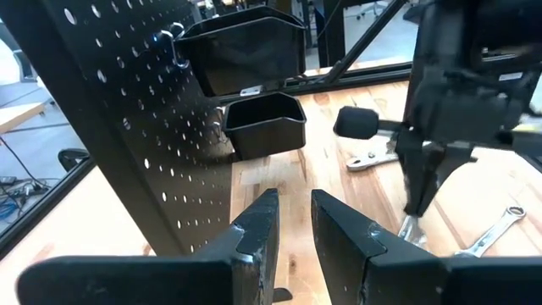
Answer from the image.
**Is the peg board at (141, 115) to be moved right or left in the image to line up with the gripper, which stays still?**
right

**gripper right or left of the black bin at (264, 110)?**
right

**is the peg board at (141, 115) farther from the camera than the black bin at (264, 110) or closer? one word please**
closer

